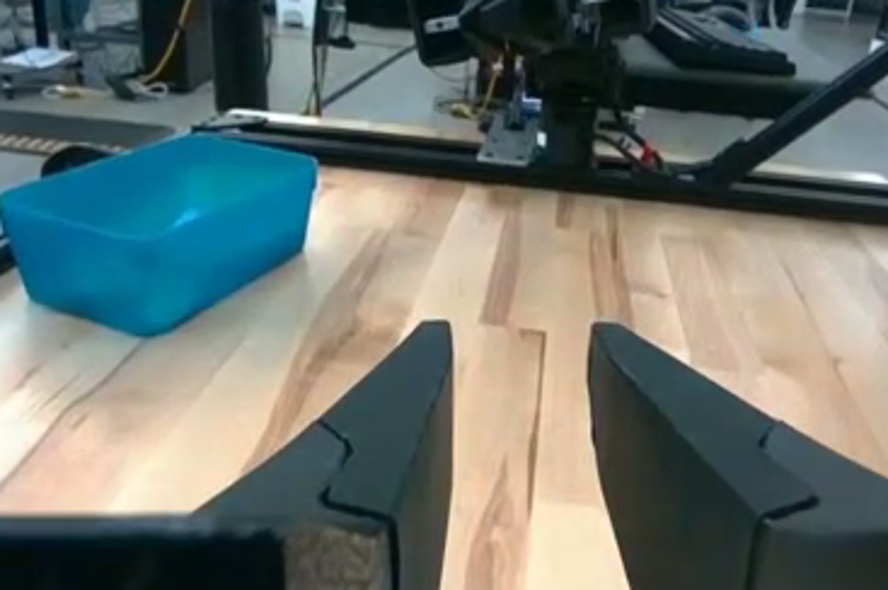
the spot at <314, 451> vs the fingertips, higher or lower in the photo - Lower.
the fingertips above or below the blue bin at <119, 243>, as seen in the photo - Below.
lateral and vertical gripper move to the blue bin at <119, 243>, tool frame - Left: 0.20 m; down: 0.11 m.
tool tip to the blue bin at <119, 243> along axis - 0.31 m.
